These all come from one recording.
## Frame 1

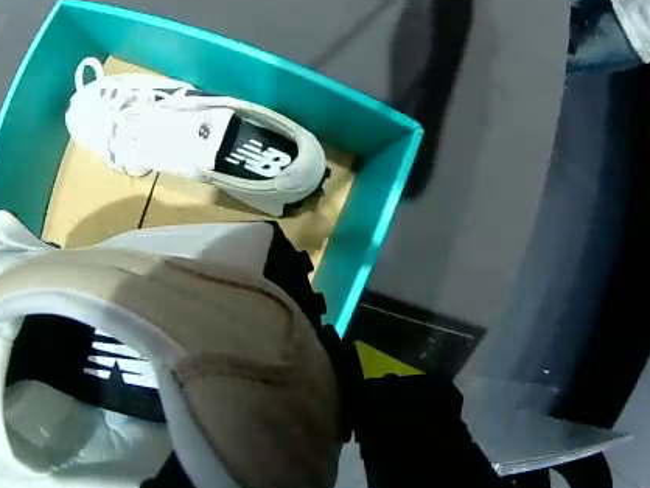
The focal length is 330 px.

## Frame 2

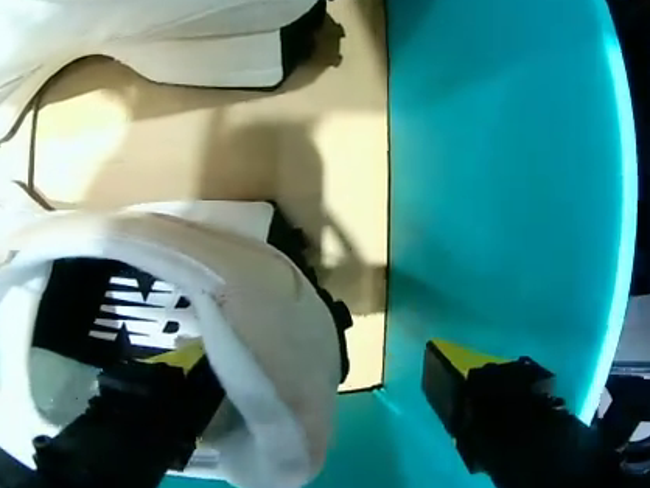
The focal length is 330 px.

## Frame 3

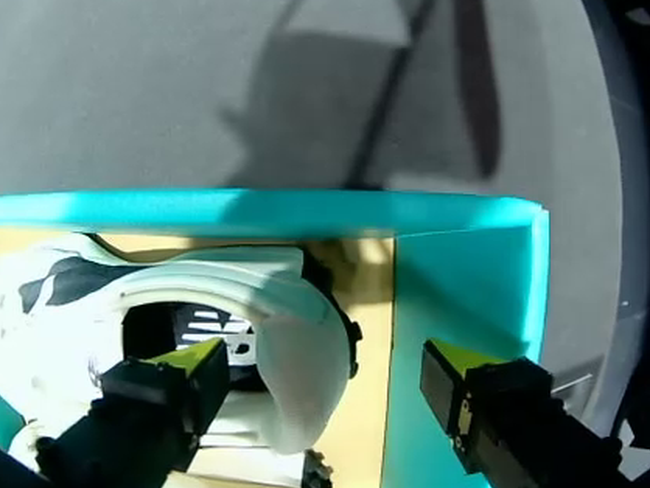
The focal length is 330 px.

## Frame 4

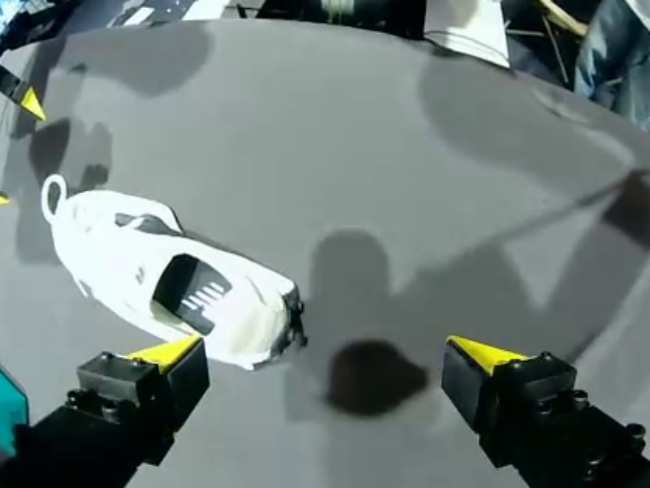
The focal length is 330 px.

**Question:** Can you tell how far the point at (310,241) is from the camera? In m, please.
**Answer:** 0.310 m.

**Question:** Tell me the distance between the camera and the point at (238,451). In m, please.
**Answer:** 0.274 m.

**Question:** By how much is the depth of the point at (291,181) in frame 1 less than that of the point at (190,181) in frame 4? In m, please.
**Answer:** 0.083 m.

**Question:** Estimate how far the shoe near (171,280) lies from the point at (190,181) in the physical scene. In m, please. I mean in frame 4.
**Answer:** 0.129 m.

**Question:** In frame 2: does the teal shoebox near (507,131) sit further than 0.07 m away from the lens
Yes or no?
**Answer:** Yes.

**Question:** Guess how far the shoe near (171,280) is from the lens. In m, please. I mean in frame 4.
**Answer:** 0.246 m.

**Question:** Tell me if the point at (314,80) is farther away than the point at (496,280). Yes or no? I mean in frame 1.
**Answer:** No.

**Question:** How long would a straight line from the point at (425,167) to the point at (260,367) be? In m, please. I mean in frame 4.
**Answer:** 0.254 m.

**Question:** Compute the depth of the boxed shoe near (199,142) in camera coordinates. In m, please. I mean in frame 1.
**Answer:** 0.243 m.

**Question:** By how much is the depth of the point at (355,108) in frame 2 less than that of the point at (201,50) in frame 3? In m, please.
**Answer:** 0.032 m.

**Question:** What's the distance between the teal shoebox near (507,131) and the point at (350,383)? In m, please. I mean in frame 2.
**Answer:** 0.161 m.

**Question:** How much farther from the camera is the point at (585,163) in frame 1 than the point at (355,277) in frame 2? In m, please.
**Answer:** 1.168 m.

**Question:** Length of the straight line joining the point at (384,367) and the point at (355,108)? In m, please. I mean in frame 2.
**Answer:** 0.150 m.

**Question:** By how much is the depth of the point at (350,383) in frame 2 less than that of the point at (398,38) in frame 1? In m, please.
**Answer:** 0.176 m.

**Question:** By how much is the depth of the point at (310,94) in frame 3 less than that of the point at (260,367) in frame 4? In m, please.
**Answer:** 0.078 m.

